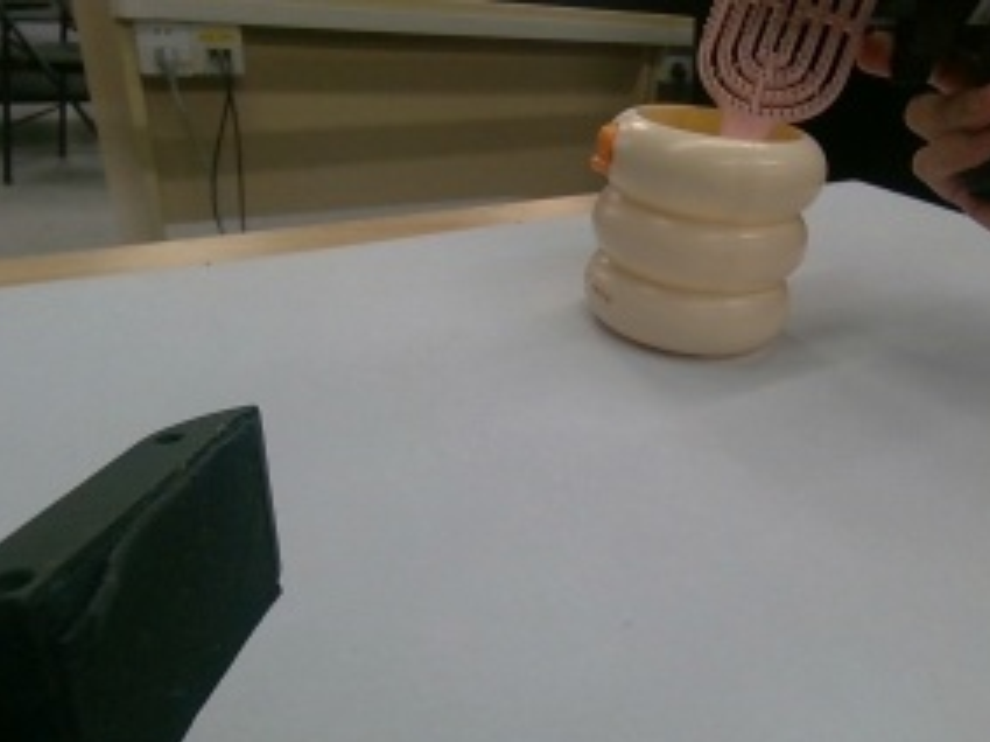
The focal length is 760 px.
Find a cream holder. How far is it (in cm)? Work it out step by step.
Position in the image: (697, 215)
Opposite edges: (597, 209), (802, 255)
Apparent span = √((802 − 597)² + (255 − 209)²) = 210 px
Real span ≈ 9.7 cm
Depth = focal length × real span / apparent span = 760 × 9.7 / 210 = 35.1 cm
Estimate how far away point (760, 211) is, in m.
0.32
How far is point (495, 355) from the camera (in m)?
0.35
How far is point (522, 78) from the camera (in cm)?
171.1
